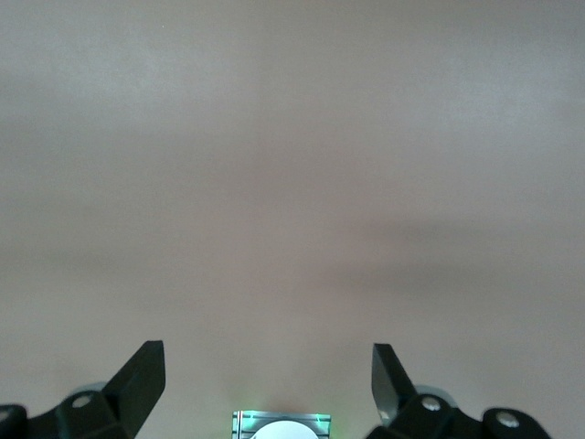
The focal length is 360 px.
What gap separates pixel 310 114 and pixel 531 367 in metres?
0.66

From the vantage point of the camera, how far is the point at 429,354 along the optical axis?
0.68 m

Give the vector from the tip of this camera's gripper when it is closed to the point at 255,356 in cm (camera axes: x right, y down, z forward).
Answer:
(-6.4, 19.7, 50.6)

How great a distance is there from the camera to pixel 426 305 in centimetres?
65.3

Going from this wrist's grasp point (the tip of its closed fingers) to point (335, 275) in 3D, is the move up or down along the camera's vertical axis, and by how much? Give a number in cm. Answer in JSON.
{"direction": "down", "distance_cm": 3.8}

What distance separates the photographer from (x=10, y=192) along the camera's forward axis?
1.881ft

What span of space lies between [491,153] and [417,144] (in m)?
0.13

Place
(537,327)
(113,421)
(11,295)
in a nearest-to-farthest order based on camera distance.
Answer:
(113,421)
(11,295)
(537,327)

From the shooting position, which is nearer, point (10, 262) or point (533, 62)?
point (533, 62)

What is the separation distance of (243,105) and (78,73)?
0.25m

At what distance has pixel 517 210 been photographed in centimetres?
61.1

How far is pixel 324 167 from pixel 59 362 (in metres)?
0.61

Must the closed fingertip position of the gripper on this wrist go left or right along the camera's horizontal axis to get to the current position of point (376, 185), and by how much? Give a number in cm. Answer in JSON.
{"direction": "right", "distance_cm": 14.7}

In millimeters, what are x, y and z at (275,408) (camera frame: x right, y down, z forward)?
(-39, 376, 705)

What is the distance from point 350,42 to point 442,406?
54.0 cm

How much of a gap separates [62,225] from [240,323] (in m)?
0.35

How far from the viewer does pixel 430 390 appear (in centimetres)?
70.4

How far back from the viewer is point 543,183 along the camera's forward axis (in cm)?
60.0

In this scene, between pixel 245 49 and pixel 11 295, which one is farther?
pixel 11 295

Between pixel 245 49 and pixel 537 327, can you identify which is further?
pixel 537 327

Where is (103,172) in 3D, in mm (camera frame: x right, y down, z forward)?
(-310, -79, 571)

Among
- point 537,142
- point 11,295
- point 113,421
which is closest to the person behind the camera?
point 113,421

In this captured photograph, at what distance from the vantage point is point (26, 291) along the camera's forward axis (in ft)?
2.03

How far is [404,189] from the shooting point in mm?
595

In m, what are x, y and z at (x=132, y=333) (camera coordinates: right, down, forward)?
(-0.299, 0.208, 0.649)

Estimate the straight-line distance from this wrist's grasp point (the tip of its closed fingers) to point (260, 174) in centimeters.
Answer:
44.0

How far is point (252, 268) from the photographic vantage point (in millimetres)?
623
